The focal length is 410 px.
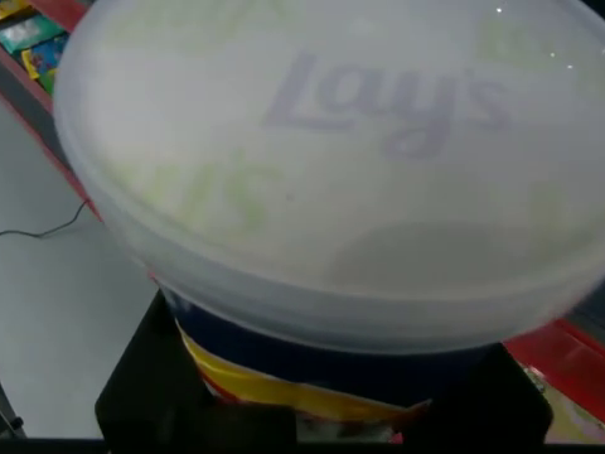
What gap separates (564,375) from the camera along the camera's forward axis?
0.869 feet

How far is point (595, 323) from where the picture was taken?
0.817 ft

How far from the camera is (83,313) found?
122.4cm

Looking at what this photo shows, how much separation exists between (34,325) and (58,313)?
0.253 feet

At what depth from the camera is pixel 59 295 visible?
1.26m

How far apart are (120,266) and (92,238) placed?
0.17 m

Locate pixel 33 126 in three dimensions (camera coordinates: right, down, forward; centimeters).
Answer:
(-109.5, -40.9, 160.3)

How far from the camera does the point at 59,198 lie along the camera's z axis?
4.841ft

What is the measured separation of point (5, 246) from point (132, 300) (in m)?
0.56

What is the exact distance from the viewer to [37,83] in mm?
1048

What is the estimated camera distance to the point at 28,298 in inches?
49.58

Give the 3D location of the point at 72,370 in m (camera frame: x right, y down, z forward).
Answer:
(-0.654, 0.408, 1.129)

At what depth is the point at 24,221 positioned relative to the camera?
142.4 cm

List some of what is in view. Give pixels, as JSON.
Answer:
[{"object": "cloudy white plastic lid", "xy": [368, 164]}]

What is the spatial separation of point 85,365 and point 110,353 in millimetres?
76
